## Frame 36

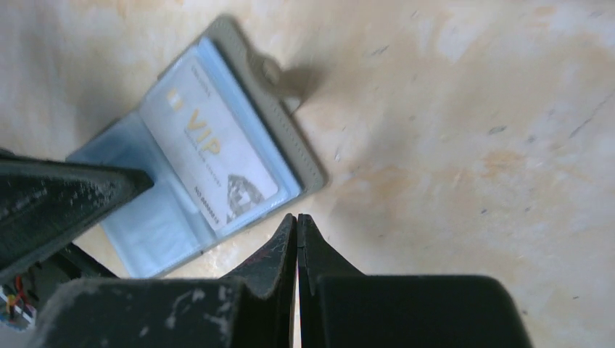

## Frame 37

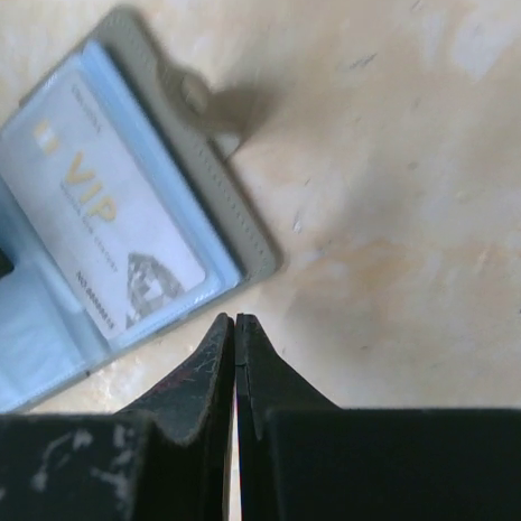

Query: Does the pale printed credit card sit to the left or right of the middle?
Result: Left.
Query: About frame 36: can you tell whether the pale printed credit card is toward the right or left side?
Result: Left.
